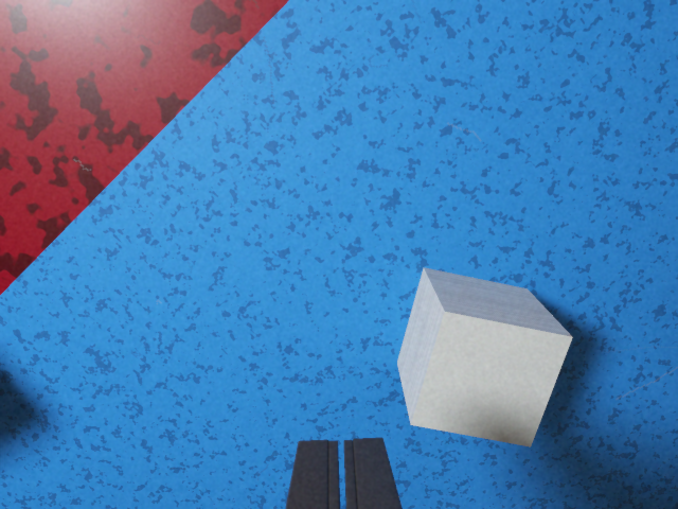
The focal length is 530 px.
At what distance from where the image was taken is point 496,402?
150mm

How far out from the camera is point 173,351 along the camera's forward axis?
0.605 ft

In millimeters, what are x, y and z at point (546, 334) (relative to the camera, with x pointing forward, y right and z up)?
(144, 56, -22)

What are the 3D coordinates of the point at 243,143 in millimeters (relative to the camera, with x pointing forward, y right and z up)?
(163, -29, 34)

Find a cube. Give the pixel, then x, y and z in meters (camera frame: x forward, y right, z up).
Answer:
[479,357], at (0.146, 0.038, -0.028)

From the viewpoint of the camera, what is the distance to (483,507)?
0.673ft

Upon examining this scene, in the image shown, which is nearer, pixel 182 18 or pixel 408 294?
pixel 182 18

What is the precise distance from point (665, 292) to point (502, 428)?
78 millimetres

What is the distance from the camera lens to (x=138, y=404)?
19.1cm

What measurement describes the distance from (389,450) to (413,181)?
0.327 feet

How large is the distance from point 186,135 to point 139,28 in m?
0.03

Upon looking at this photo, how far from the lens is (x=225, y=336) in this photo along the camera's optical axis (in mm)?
183

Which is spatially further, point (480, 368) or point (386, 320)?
point (386, 320)

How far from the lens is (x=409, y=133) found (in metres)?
0.16

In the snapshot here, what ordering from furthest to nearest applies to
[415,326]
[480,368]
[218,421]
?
[218,421], [415,326], [480,368]

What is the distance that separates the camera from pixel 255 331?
0.18 m

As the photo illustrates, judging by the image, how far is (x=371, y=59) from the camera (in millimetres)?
156

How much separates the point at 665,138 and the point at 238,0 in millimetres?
135
